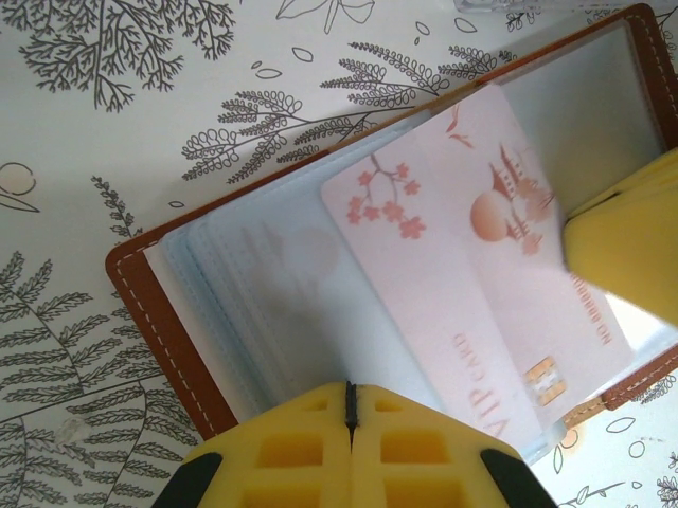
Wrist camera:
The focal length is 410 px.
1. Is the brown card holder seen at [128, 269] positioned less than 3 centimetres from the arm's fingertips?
no
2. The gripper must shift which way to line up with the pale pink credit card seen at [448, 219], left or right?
right
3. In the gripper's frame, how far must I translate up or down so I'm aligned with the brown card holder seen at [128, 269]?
up: 2.8 centimetres
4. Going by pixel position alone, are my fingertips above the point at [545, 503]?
yes
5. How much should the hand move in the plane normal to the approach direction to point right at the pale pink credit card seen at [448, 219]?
right: 2.4 centimetres, up: 3.6 centimetres
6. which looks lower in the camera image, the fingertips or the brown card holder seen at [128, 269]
the fingertips
